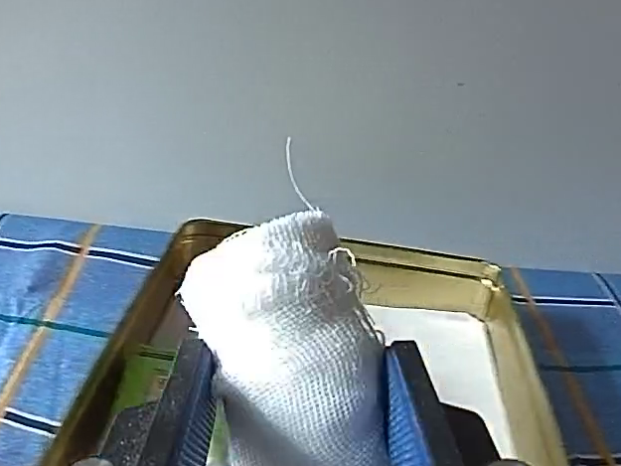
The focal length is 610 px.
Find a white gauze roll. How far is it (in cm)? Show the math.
Pixel: (278, 311)
Edge pixels: (229, 438), (381, 393)
Apparent size = √((381 - 229)² + (438 - 393)²) = 159 px
Actual size ≈ 3.0 cm
Distance = focal length × actual size / apparent size = 610 × 3.0 / 159 = 11.5 cm
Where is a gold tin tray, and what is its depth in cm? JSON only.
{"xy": [399, 279], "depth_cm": 37.0}
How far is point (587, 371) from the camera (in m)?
0.342
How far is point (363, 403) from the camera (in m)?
0.108
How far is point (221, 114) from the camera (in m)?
0.412
